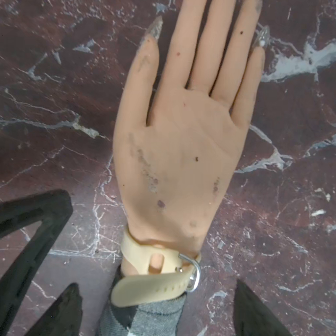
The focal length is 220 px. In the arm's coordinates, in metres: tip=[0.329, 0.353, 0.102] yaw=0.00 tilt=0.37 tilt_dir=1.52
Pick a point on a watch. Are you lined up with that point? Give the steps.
Watch: at (153, 290)
Spot straight below the gripper: (156, 251)
Gap right in the image ≈ -0.002 m
Gap up in the image ≈ -0.018 m
Image right, in the arm's axes = (cos(yaw), sin(yaw)) = (cos(0.00), sin(0.00)) = (1.000, 0.000)
Image up, in the arm's axes = (-sin(yaw), cos(yaw)) = (0.000, 1.000)
Move = gap right · image right + gap up · image up = -0.002 · (1.000, 0.000) + (-0.018) · (0.000, 1.000) = (-0.002, -0.018) m
New position = tip + move = (0.329, 0.353) + (-0.002, -0.018) = (0.327, 0.335) m
Length of the move = √((-0.002)² + (-0.018)²) = 0.018 m
Lined up (within 0.02 m)? 0.018 < 0.02, so yes
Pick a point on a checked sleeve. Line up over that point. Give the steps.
Checked sleeve: at (139, 335)
Spot straight below the gripper: (156, 251)
Gap right in the image ≈ -0.010 m
Gap up in the image ≈ -0.053 m
Image right, in the arm's axes = (cos(yaw), sin(yaw)) = (cos(0.00), sin(0.00)) = (1.000, 0.000)
Image up, in the arm's axes = (-sin(yaw), cos(yaw)) = (0.000, 1.000)
Move = gap right · image right + gap up · image up = -0.010 · (1.000, 0.000) + (-0.053) · (0.000, 1.000) = (-0.010, -0.053) m
New position = tip + move = (0.329, 0.353) + (-0.010, -0.053) = (0.319, 0.300) m
Length of the move = √((-0.010)² + (-0.053)²) = 0.054 m
Lined up before the move (within 0.02 m)? 0.054 ≥ 0.02, so no
